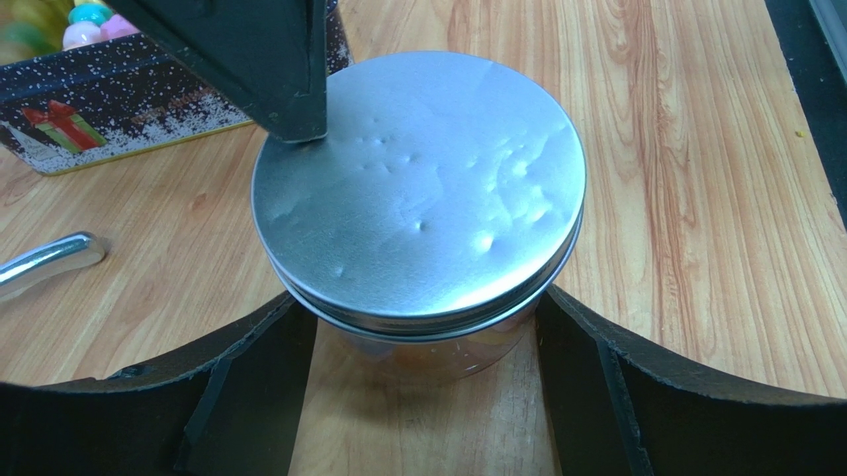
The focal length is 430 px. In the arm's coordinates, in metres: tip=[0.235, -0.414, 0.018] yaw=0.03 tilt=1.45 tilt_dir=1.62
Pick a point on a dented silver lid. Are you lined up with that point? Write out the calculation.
Dented silver lid: at (417, 188)
Spot straight below the gripper: (427, 296)
Offset right in the picture ≈ 0.006 m, after correcting for the viewing angle (in raw pixels, the point is left of the landing spot)
Offset up in the picture ≈ 0.000 m
Picture right, in the arm's axes = (cos(yaw), sin(yaw)) = (cos(0.03), sin(0.03)) = (1.000, 0.030)
Picture up, in the arm's axes = (-sin(yaw), cos(yaw)) = (-0.030, 1.000)
Move = offset right · picture right + offset up · picture up = 0.006 · (1.000, 0.030) + 0.000 · (-0.030, 1.000) = (0.006, 0.000) m
Target = tip + move = (0.235, -0.414) + (0.006, 0.000) = (0.241, -0.414) m
Length of the move = √(0.006² + 0.000²) = 0.006 m
Lined up (within 0.02 m)? 0.006 < 0.02, so yes
